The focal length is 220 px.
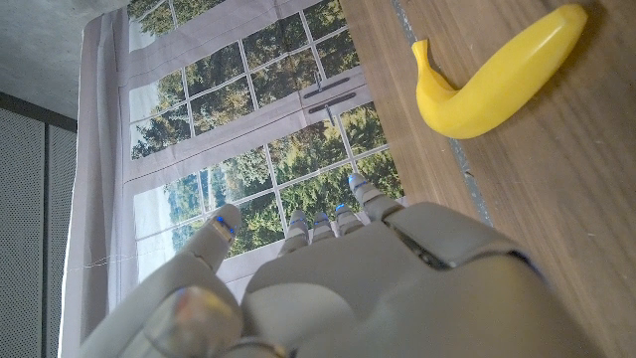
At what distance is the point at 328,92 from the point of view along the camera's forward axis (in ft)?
1.862

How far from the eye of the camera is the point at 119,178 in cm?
62.9

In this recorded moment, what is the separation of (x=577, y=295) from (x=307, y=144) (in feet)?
1.551

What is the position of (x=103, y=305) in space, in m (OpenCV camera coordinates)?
(-0.512, 0.274, 0.545)

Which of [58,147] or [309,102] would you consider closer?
[309,102]

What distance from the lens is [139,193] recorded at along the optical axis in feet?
1.988

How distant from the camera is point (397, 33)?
0.306 m

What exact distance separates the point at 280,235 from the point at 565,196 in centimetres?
45.4

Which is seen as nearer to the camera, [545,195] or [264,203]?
[545,195]

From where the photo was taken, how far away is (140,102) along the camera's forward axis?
682mm

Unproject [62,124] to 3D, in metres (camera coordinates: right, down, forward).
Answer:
(-1.362, -0.295, 1.209)

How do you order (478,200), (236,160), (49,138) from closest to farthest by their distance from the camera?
(478,200) → (236,160) → (49,138)

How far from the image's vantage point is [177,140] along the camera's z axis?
2.051 ft

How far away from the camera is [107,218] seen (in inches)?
23.66

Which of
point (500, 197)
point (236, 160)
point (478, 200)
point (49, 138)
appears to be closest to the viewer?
point (500, 197)

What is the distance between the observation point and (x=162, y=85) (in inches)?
26.93

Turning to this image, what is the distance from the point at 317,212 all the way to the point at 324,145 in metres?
0.150

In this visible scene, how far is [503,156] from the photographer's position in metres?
0.177

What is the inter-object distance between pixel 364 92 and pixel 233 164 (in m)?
0.371

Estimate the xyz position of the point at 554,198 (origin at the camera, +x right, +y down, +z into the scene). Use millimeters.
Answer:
(156, 9, 144)

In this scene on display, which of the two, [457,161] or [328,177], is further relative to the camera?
[328,177]

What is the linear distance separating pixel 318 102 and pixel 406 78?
0.931ft

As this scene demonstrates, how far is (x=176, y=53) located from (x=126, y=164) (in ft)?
1.146
